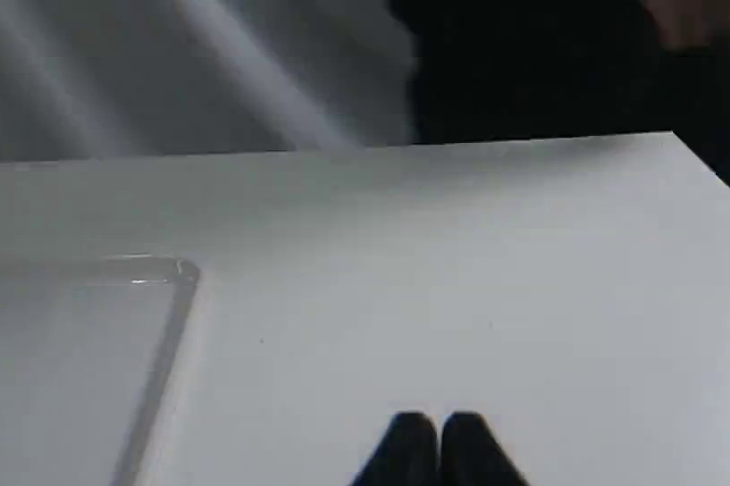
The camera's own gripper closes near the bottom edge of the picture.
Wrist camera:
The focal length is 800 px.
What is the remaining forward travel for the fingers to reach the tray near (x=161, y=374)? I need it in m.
Roughly 0.26 m
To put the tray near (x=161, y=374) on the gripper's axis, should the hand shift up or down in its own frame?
Down
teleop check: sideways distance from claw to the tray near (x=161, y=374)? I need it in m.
Left 0.14 m
